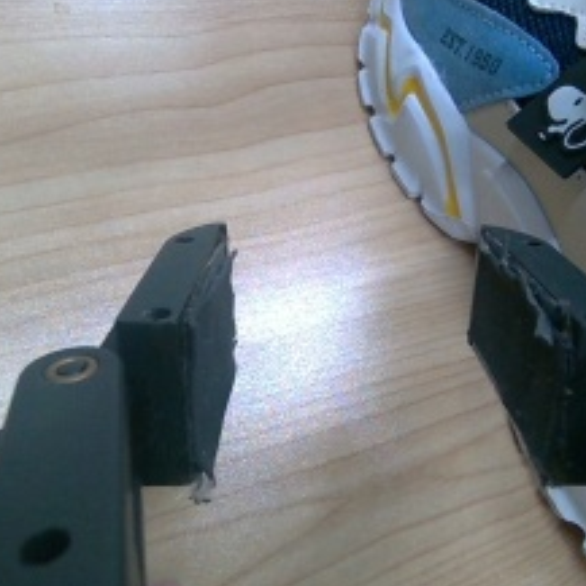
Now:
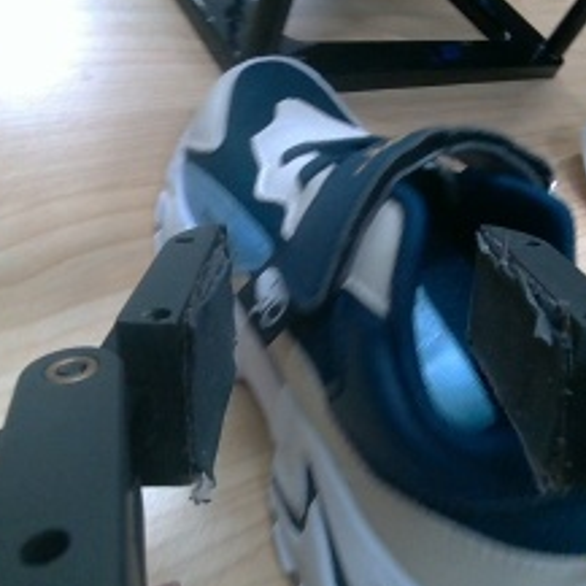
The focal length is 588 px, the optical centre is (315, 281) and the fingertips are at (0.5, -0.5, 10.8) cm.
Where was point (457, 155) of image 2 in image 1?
out of view
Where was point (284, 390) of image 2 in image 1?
[557, 244]
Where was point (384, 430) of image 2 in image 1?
out of view
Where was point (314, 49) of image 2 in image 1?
out of view
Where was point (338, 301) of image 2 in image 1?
out of view
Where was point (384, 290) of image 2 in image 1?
out of view
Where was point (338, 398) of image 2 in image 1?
out of view
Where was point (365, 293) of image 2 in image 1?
out of view
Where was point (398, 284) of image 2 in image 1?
out of view
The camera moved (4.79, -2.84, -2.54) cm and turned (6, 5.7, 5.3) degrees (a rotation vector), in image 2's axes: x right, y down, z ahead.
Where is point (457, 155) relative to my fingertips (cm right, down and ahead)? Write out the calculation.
Same point in image 1: out of view, so can't triangulate
Estimated depth ≈ 15.3 cm
Right of the camera = (x - centre x) × depth / focal length = (457 - 315) × 15.3 / 588 = 3.7 cm
Down from the camera = (y - centre y) × depth / focal length = (155 - 281) × 15.3 / 588 = -3.3 cm
Offset = (right, down, depth) - fingertips = (3.7, -3.3, 15.3) - (0.5, -0.5, 10.8) = (3.2, -2.8, 4.5) cm
Between the fingers? no
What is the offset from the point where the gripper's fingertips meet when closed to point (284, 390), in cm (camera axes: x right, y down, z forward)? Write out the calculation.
Same point in image 1: (557, 244)
Lens distortion: small
Corrected for the turn = (557, 244) rotated by (-6, -5.7, -5.3) degrees = (489, 287)
Disparity in x = 489 - 284 = 205 px
Pixels from centre = 489 - 315 = 174 px
Depth = (focal length × move right - pixels from centre × move ahead) / disparity = (588 × 4.79 - 174 × (-2.54)) / 205 = (2816.52 - (-441.96)) / 205 = 3258.48 / 205 = 15.9 cm
Right of the camera = (x - centre x) × depth / focal length = (284 - 315) × 15.9 / 588 = -0.8 cm
Down from the camera = (y - centre y) × depth / focal length = (390 - 281) × 15.9 / 588 = 2.9 cm
Offset = (right, down, depth) - fingertips = (-0.8, 2.9, 15.9) - (0.5, -0.5, 10.8) = (-1.3, 3.4, 5.1) cm
Between the fingers? no
